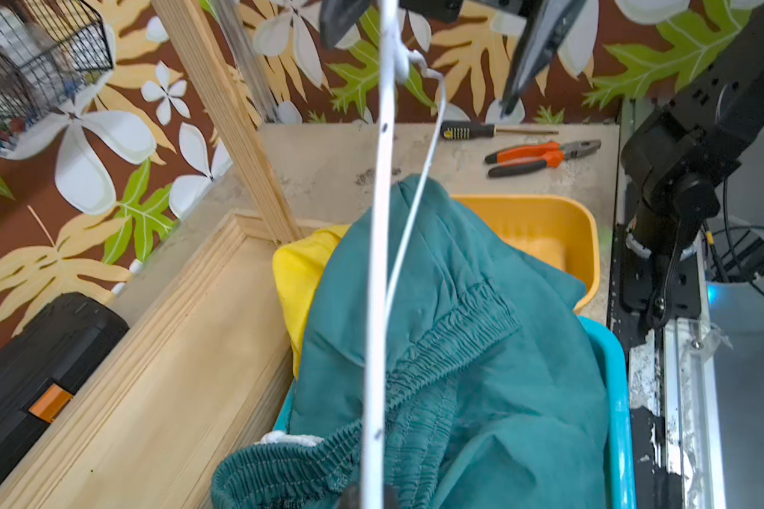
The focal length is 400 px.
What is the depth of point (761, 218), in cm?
47.3
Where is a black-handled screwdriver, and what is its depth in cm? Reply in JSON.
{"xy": [454, 128], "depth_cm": 69.6}
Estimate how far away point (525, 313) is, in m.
0.33
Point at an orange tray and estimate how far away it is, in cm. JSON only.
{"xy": [547, 226], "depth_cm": 50.4}
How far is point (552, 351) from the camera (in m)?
0.31
